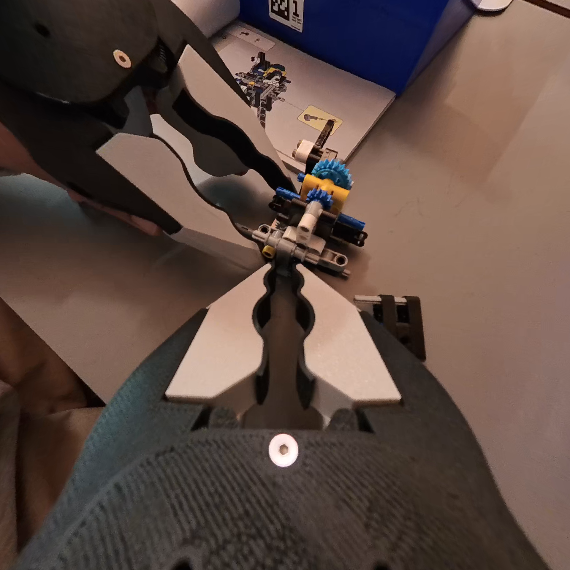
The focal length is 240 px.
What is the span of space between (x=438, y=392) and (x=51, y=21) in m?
0.171

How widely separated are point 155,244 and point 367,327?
15.4 cm

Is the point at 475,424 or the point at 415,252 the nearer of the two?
the point at 475,424

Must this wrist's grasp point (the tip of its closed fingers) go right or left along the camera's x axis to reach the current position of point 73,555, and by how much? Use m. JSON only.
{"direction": "left", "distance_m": 0.033}

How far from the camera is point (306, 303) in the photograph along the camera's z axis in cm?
10.1

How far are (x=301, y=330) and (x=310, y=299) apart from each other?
5.8 cm

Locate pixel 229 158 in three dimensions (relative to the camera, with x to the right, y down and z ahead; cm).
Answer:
(-3.6, -8.4, 15.8)

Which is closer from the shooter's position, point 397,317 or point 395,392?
point 395,392

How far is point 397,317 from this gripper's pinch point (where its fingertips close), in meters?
0.081

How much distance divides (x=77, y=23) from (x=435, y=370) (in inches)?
9.12

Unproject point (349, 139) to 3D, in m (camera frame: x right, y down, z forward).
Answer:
(0.055, -0.124, 0.203)

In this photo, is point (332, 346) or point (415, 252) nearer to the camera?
point (332, 346)

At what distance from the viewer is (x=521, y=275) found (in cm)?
17.1

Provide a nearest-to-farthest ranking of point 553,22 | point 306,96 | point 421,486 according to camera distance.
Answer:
point 421,486 → point 306,96 → point 553,22

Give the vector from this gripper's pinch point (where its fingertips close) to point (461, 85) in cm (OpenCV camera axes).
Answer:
(17.2, -18.0, 8.1)

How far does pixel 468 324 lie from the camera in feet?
0.520

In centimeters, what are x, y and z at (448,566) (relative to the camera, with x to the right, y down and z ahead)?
(2.5, 4.3, 3.7)

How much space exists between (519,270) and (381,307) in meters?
0.115

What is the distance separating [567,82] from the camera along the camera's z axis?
0.240 m

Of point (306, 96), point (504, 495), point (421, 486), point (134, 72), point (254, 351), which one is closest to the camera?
point (421, 486)

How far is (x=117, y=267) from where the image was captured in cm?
16.4

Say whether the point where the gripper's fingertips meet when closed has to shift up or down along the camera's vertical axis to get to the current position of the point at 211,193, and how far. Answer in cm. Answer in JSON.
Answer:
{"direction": "up", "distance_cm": 5.7}

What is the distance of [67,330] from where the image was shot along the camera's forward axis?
0.489 feet

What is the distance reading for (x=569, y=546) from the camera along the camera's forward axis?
12.2cm

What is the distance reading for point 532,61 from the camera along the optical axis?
249 millimetres

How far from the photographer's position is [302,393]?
0.081 metres

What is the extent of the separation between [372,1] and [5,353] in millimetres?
394
